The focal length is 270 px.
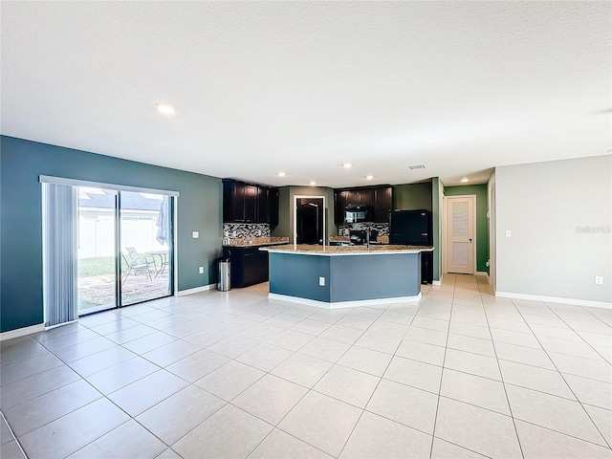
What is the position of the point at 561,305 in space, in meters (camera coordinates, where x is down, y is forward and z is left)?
(1.23, 4.34, -4.13)

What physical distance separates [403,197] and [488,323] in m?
3.85

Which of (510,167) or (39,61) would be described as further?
(510,167)

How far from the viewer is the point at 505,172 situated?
15.7ft

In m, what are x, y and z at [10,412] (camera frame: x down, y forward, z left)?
(1.31, 1.93, 2.13)

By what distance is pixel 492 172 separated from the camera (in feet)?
17.6

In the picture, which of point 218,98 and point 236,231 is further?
point 236,231

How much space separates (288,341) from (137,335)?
1862 millimetres

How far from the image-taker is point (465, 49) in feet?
5.37

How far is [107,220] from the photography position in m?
4.30

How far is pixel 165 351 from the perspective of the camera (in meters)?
2.83

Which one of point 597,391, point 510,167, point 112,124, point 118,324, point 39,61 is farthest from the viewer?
point 510,167

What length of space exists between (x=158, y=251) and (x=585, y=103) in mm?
6064

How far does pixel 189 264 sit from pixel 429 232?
5.25 meters

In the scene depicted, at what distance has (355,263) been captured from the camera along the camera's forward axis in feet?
14.7

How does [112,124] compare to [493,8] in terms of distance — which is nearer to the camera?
[493,8]

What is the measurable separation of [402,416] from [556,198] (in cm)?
471

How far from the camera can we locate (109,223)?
14.2ft

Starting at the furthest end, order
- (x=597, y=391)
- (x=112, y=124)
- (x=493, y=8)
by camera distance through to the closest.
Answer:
(x=112, y=124) → (x=597, y=391) → (x=493, y=8)

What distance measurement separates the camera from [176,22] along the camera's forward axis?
1.43 metres

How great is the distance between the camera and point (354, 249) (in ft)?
15.6

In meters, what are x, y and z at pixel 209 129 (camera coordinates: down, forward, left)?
(-1.11, 3.00, 1.07)

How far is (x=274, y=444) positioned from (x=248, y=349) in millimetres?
1309
